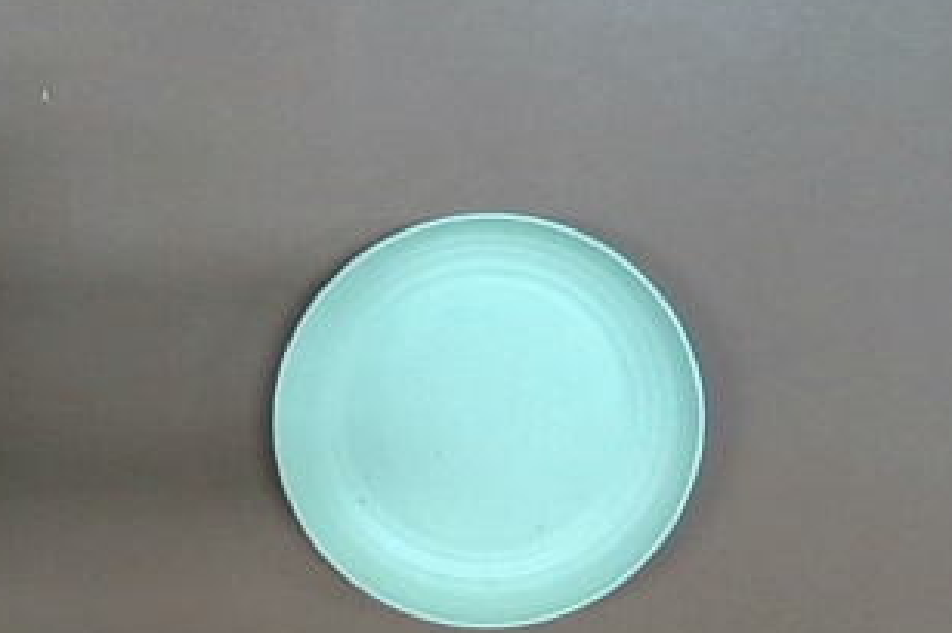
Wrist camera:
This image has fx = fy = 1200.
- How broad is the green plate (inches)? Just the number.
= 8.8
- What's the depth of the green plate in this frame (inches)? Just the number.
= 25.2
